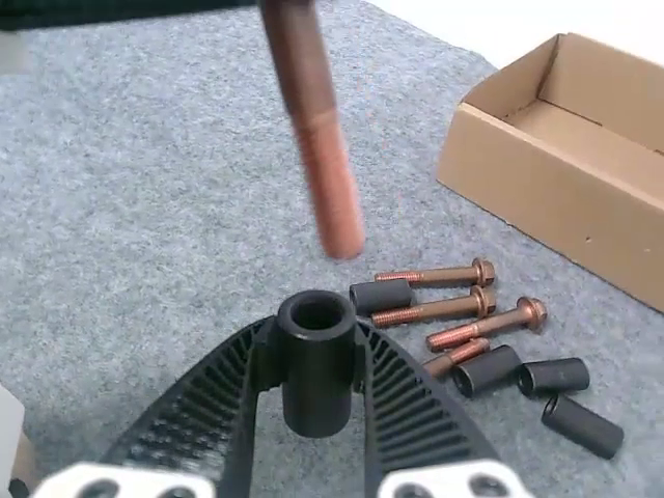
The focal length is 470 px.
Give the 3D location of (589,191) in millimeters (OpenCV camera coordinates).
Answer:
(151, -35, 286)

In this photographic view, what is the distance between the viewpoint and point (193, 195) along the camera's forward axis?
13.07 inches

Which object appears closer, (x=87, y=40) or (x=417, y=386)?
(x=417, y=386)

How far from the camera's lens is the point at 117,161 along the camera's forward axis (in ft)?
1.142

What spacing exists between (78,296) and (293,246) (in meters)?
0.129

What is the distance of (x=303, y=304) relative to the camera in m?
0.125

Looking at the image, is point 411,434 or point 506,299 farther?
point 506,299

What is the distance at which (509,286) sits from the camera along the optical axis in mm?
305

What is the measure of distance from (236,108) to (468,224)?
8.73 inches

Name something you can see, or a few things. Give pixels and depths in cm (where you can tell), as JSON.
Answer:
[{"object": "held bolt", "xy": [311, 135]}, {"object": "loose bolts", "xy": [455, 306], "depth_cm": 27.8}, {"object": "box wall", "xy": [540, 198], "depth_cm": 31.3}, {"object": "black sleeve", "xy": [313, 359], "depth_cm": 11.5}]

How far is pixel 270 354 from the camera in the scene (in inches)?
4.65

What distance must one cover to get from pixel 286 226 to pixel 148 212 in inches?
3.68

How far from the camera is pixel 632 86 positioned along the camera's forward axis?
15.79 inches

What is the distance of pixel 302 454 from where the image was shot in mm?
226

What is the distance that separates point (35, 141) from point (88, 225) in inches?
4.16

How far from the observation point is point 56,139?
0.358 m

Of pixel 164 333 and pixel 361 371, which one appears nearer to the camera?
pixel 361 371

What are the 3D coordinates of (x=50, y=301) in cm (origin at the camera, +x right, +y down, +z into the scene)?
(-16.4, 2.9, 26.5)
